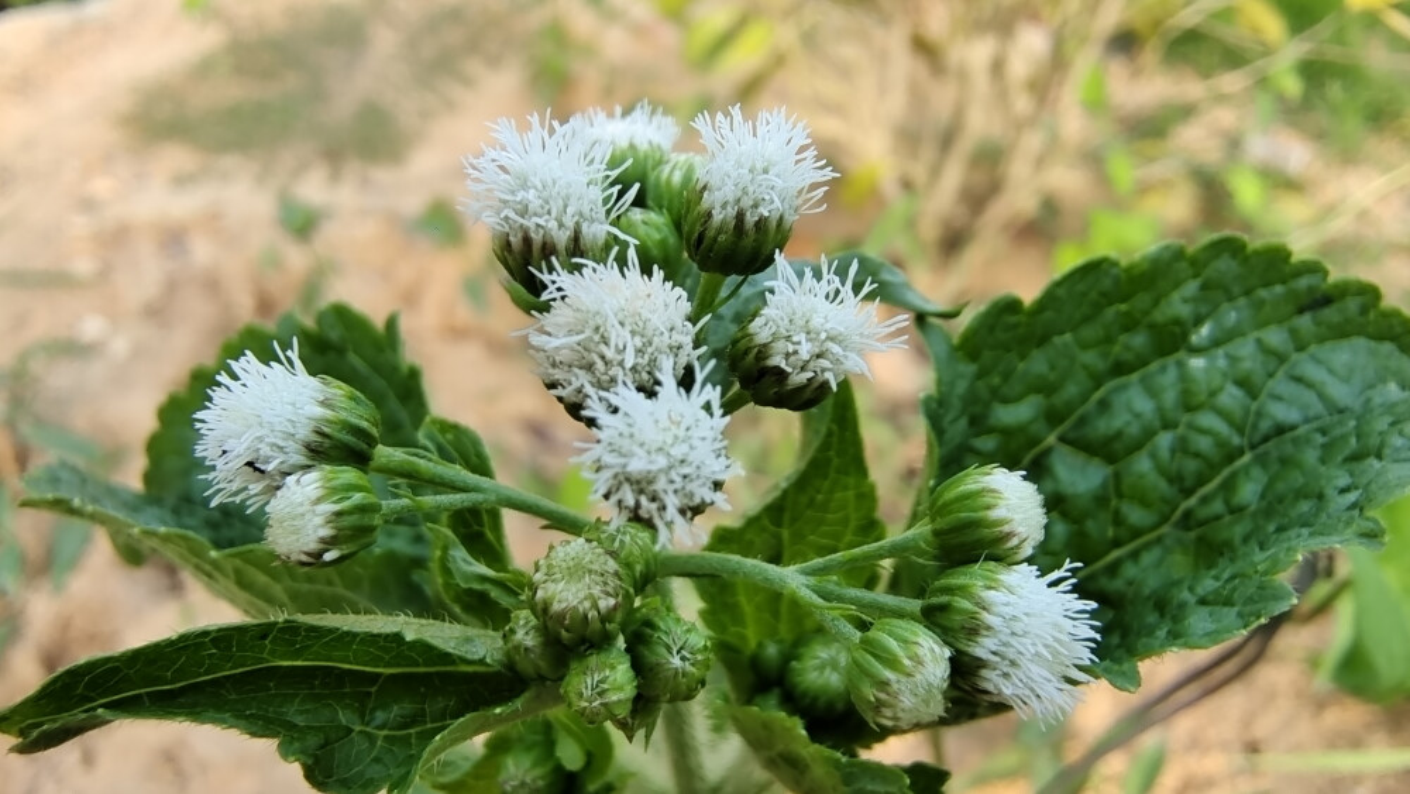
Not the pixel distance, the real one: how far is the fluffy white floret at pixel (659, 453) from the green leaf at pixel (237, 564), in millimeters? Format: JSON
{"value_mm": 22}
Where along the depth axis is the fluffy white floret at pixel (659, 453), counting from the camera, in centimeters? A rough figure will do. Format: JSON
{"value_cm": 6}
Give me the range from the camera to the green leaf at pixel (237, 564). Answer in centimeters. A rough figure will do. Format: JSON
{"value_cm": 7}
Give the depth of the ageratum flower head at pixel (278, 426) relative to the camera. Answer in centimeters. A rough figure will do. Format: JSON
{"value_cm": 6}
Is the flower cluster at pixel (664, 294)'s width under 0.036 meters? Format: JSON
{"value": true}
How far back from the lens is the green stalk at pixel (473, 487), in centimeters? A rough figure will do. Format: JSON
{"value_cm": 6}
